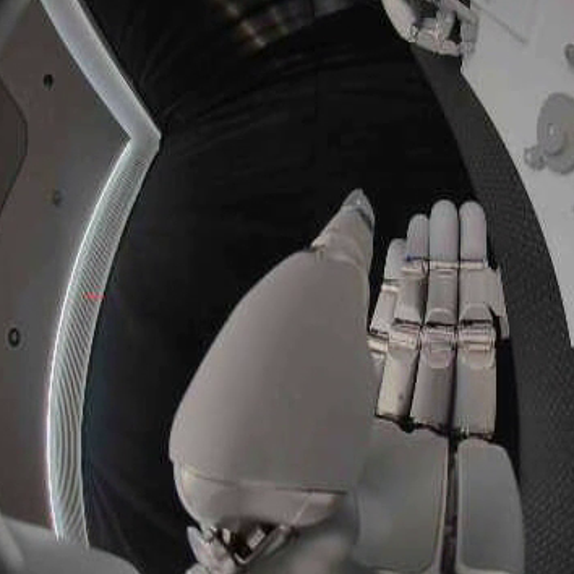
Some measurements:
Looking at this photo, is the surface at (263, 179) or the surface at (161, 159) farther from where the picture was taken?
Answer: the surface at (161, 159)
Looking at this photo, is the surface at (244, 266) or the surface at (458, 111) farther from where the picture was taken?
Answer: the surface at (244, 266)
Looking at this photo, is the surface at (282, 111) or the surface at (325, 162) farther from where the picture was taken?
Answer: the surface at (282, 111)
